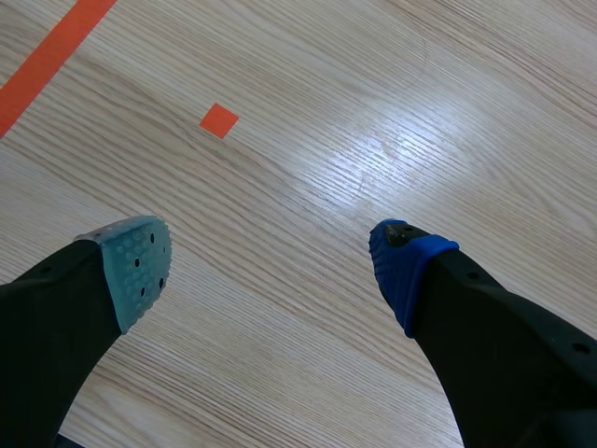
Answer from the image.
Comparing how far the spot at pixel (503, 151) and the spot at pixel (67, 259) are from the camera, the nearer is the spot at pixel (67, 259).
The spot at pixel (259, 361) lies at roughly 23 cm from the camera.
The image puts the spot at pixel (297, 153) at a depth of 26 cm.
